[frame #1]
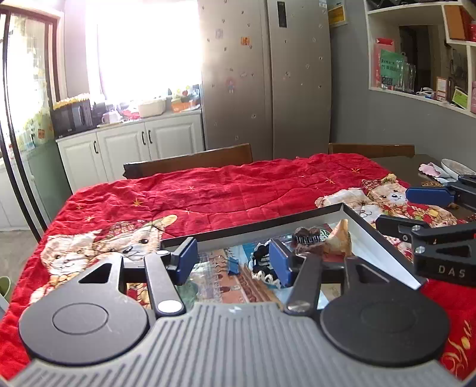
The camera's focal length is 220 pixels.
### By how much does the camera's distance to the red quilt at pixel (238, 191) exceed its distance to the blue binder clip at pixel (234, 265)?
210mm

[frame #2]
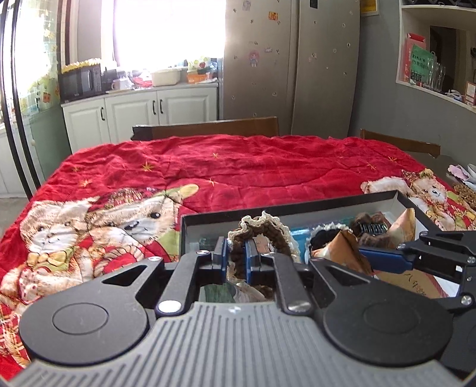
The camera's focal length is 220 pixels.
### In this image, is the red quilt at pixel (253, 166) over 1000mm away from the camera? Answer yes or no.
no

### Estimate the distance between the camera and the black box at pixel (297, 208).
253mm

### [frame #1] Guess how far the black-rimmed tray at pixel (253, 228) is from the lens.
341mm

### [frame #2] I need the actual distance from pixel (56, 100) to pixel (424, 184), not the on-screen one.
2433mm

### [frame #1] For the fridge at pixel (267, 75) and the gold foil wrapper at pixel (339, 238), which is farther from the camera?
the fridge

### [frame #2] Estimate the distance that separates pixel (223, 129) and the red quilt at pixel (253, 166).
309mm

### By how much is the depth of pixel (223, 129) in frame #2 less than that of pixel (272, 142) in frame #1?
822mm

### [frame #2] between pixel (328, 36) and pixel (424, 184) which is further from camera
pixel (328, 36)

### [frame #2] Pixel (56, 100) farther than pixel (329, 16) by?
390mm

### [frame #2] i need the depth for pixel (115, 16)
1411mm

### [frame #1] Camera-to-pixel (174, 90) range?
1781mm

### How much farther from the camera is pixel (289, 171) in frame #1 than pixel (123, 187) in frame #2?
256mm

